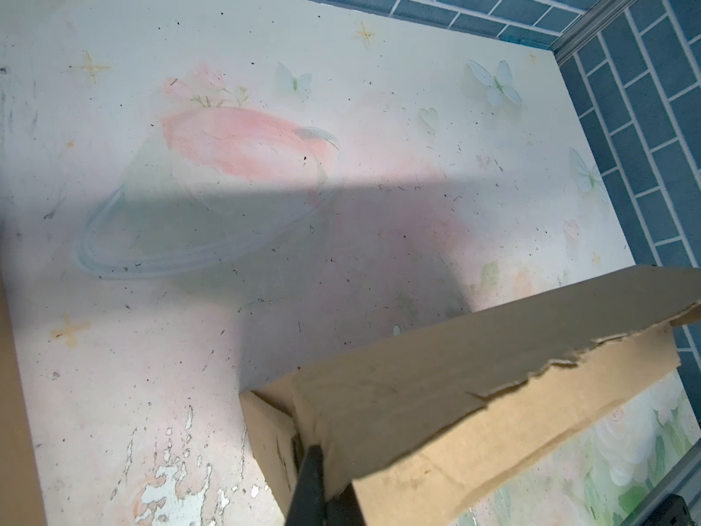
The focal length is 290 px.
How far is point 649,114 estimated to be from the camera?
0.62m

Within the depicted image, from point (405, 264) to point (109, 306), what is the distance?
29.1 cm

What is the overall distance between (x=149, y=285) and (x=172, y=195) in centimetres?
7.9

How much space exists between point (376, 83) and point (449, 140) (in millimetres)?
128

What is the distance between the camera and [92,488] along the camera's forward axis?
17.7 centimetres

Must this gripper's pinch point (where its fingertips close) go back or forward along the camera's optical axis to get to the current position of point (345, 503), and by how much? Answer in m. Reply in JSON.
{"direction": "back", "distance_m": 0.024}

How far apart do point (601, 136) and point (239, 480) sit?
0.86 meters

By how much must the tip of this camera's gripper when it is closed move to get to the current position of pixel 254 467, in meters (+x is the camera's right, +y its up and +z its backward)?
(-0.070, -0.100, -0.137)

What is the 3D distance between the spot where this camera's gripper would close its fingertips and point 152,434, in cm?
19.1

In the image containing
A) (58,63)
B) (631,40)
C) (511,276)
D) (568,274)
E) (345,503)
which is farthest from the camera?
(631,40)

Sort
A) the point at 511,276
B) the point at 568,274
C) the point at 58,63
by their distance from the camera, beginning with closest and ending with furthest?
the point at 58,63 → the point at 511,276 → the point at 568,274

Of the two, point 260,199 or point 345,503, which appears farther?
point 260,199

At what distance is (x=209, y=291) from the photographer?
248 millimetres

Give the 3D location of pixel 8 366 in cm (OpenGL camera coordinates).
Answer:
(-22.5, -6.2, -16.7)

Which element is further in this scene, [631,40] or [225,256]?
[631,40]

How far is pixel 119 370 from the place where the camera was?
0.20m

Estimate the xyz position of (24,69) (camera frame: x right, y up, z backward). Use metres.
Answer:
(-0.271, 0.151, -0.232)

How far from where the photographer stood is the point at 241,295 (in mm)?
260

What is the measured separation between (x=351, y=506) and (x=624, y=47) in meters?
0.88

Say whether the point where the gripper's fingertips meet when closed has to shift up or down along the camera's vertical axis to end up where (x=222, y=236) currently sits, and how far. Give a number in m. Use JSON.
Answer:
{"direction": "up", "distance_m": 0.080}

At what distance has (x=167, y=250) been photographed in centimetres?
24.2

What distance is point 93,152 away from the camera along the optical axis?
23.8 cm

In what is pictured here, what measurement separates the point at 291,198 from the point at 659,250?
2.350 ft

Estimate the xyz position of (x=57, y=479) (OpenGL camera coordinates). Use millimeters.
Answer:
(-200, -137, -170)

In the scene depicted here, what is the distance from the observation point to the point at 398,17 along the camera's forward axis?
0.52 metres

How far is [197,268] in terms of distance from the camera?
249 mm

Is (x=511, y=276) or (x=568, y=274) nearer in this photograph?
(x=511, y=276)
